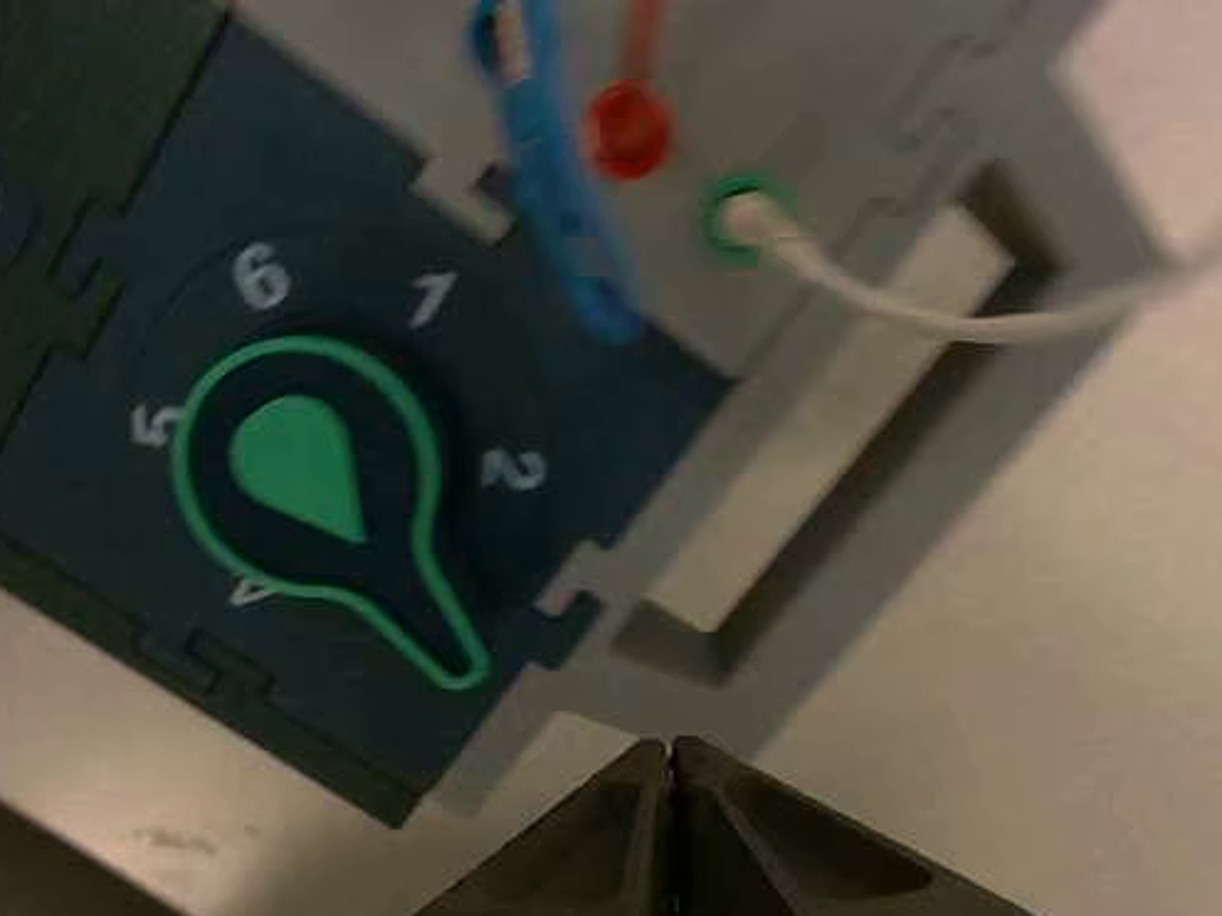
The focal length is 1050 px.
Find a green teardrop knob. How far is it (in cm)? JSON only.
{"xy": [314, 482], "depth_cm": 16.6}
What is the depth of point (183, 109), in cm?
16.8
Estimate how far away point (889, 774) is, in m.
0.301
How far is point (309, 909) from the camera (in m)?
0.322
